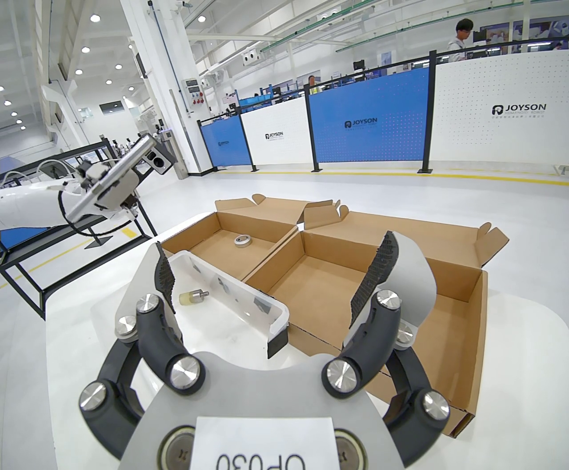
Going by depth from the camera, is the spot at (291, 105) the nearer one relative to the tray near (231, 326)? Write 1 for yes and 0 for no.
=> 0
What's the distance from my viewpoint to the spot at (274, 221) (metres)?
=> Roughly 0.56 m from the viewpoint.
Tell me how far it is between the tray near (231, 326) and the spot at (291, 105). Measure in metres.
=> Best guess: 3.13 m.
